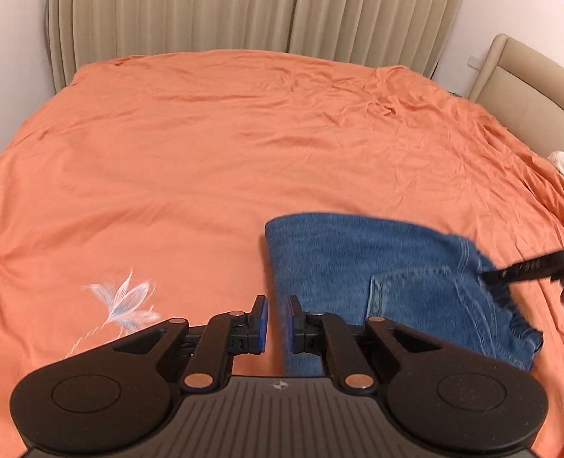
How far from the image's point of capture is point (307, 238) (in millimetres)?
259

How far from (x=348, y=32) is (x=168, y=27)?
3.510ft

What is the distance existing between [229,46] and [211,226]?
141.9 centimetres

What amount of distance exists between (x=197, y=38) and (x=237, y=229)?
4.624ft

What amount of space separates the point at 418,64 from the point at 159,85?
6.423 feet

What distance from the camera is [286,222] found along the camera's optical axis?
27.4cm

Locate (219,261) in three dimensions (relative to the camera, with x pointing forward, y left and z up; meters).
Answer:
(0.246, 0.058, -0.030)

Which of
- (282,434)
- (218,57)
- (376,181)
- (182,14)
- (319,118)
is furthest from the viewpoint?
(182,14)

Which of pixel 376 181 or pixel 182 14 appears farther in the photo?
pixel 182 14

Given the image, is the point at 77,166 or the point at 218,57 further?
the point at 218,57

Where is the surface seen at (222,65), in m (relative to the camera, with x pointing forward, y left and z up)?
(0.714, 0.181, 0.505)

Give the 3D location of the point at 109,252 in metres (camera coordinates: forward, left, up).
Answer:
(0.226, 0.169, -0.022)

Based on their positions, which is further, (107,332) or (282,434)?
(107,332)

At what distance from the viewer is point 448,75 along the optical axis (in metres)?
1.58

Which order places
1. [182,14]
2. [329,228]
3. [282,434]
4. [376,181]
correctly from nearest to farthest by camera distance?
1. [282,434]
2. [329,228]
3. [376,181]
4. [182,14]

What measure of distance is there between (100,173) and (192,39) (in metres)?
1.30

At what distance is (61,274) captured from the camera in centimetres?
19.8

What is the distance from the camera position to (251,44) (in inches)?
49.52

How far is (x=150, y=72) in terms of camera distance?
611mm

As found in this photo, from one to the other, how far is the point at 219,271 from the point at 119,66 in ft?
2.85

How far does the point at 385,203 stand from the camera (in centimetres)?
37.9

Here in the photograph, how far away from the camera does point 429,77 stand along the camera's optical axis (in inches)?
67.94

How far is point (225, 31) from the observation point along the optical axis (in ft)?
3.82
